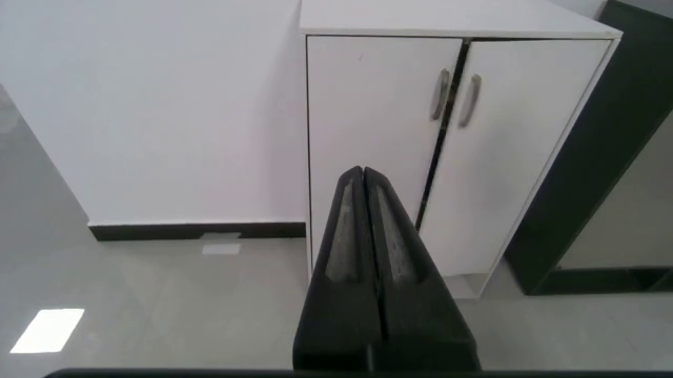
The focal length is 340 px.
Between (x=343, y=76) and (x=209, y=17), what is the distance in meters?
0.337

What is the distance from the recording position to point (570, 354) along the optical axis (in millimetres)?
838

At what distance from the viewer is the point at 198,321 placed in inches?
33.78

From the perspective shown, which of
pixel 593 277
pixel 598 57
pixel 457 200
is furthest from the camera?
pixel 593 277

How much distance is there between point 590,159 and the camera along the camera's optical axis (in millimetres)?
715

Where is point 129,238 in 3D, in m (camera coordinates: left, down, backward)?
(0.617, 0.134, -1.025)

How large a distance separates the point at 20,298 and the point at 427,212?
105.4 cm

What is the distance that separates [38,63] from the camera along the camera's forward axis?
0.699 m

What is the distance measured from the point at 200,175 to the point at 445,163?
622 mm

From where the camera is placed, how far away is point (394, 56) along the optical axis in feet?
1.677

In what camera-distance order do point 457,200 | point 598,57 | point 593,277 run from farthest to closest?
point 593,277 > point 457,200 > point 598,57

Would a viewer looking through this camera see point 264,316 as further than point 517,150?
Yes

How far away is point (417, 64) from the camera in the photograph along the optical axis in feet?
1.706

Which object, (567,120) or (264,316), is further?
(264,316)

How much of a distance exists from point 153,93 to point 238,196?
33.7cm

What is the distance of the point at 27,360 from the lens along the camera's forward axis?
0.781m

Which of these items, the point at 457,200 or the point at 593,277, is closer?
the point at 457,200

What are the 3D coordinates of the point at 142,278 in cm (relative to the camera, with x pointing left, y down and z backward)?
(53.0, 23.3, -93.7)

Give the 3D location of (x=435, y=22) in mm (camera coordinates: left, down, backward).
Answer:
(-155, -264, -521)

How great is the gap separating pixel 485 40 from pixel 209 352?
33.64 inches

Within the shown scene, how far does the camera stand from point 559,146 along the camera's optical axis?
2.060 feet

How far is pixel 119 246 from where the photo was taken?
101.5cm

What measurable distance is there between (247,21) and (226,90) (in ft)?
0.517
